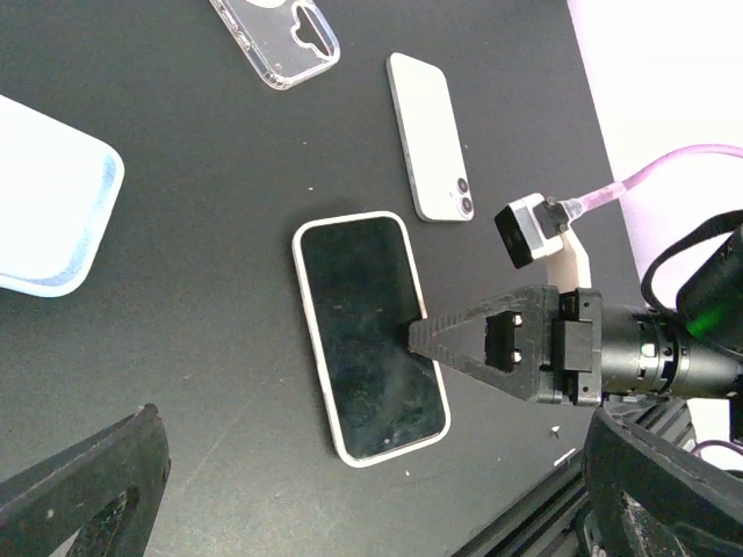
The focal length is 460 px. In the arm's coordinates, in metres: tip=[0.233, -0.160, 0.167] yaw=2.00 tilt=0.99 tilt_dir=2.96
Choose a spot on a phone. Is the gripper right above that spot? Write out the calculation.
Phone: at (383, 391)
Spot straight below the gripper: (151, 429)
Offset right in the image ≈ 0.136 m
Offset up in the image ≈ 0.025 m
Image right, in the arm's axes = (cos(yaw), sin(yaw)) = (cos(2.00), sin(2.00)) = (-0.416, 0.909)
Image up, in the arm's axes = (-sin(yaw), cos(yaw)) = (-0.909, -0.416)
Move = offset right × image right + offset up × image up = 0.136 × (-0.416, 0.909) + 0.025 × (-0.909, -0.416) = (-0.079, 0.113) m
New position = tip + move = (0.233, -0.160) + (-0.079, 0.113) = (0.154, -0.047) m
Distance to move = √((-0.079)² + 0.113²) = 0.138 m
Lined up (within 0.02 m)? 0.138 ≥ 0.02, so no
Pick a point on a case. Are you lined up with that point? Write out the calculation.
Case: at (272, 29)
Spot straight below the gripper: (151, 429)
Offset right in the image ≈ 0.034 m
Offset up in the image ≈ 0.250 m
Image right, in the arm's axes = (cos(yaw), sin(yaw)) = (cos(2.00), sin(2.00)) = (-0.416, 0.909)
Image up, in the arm's axes = (-sin(yaw), cos(yaw)) = (-0.909, -0.416)
Move = offset right × image right + offset up × image up = 0.034 × (-0.416, 0.909) + 0.250 × (-0.909, -0.416) = (-0.241, -0.073) m
New position = tip + move = (0.233, -0.160) + (-0.241, -0.073) = (-0.008, -0.233) m
Distance to move = √((-0.241)² + (-0.073)²) = 0.252 m
Lined up (within 0.02 m)? 0.252 ≥ 0.02, so no
